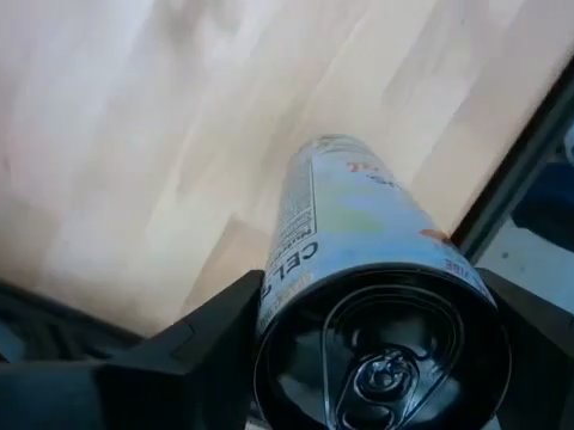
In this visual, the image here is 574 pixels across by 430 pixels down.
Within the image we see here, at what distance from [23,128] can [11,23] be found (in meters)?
0.057

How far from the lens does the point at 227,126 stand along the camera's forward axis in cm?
24.5

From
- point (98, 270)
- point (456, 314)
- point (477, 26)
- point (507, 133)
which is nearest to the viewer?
point (456, 314)

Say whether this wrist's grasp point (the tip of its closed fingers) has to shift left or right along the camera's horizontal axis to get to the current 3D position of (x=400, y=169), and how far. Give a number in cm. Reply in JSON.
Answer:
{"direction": "right", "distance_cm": 5.6}

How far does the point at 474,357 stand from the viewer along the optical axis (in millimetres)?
82

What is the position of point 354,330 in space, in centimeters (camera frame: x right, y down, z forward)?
(1.5, 2.5, 8.3)

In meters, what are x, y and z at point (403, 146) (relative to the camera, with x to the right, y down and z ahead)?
(0.077, -0.045, 0.250)

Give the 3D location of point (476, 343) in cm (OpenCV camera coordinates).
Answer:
(4.1, 2.8, 8.0)

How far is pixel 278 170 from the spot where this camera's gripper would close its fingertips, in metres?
0.155

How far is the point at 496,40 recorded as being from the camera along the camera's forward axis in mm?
230

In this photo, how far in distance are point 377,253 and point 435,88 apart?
19.6cm

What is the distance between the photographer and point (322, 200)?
4.73 inches

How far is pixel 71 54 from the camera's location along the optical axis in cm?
23.2

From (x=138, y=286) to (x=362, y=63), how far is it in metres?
0.211

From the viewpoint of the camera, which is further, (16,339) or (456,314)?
(16,339)

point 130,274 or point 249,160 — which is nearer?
point 249,160

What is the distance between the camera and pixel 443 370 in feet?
0.274

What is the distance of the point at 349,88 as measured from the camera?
0.239 meters

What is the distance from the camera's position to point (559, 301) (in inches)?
47.93

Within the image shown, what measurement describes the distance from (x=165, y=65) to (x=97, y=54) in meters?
0.038

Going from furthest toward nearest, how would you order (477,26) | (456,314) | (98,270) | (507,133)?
1. (98,270)
2. (507,133)
3. (477,26)
4. (456,314)

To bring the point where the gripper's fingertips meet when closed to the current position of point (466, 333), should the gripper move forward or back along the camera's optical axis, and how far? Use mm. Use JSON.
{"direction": "back", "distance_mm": 28}

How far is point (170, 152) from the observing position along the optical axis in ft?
0.817

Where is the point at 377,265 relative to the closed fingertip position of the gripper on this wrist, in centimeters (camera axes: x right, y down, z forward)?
(-0.1, -1.0, -3.0)

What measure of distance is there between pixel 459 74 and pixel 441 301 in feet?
0.675

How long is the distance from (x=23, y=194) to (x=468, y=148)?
0.947 ft
